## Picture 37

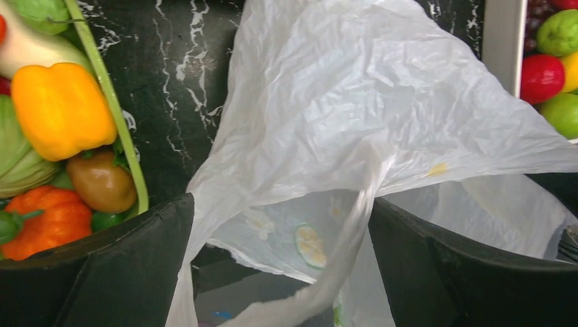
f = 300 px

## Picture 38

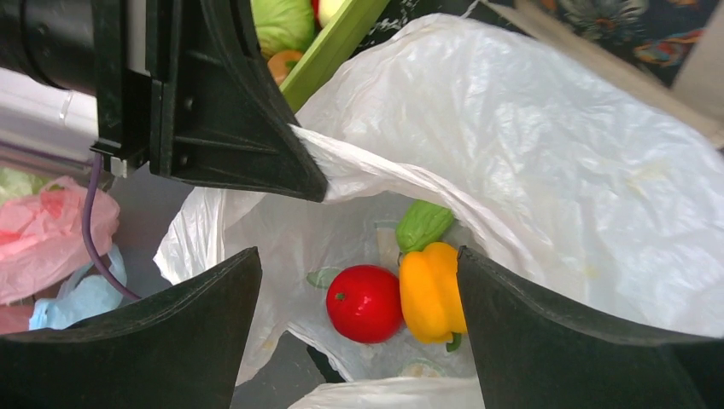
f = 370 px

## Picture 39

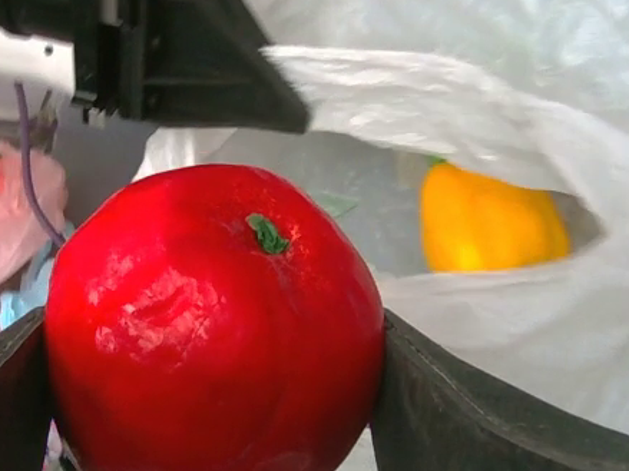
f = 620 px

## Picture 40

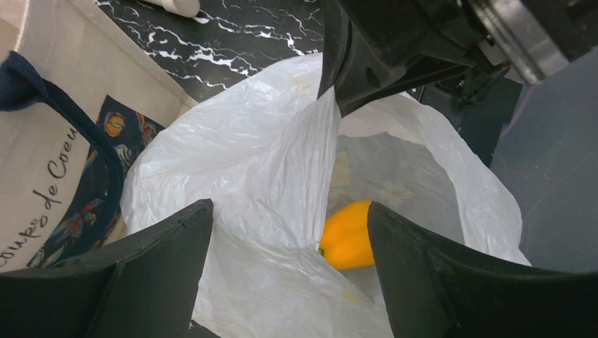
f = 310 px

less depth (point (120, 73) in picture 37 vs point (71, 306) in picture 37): point (71, 306) in picture 37
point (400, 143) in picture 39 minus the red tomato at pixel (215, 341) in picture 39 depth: 7.2 in
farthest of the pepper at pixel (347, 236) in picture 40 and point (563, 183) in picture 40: point (563, 183) in picture 40
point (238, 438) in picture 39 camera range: 4.3 in
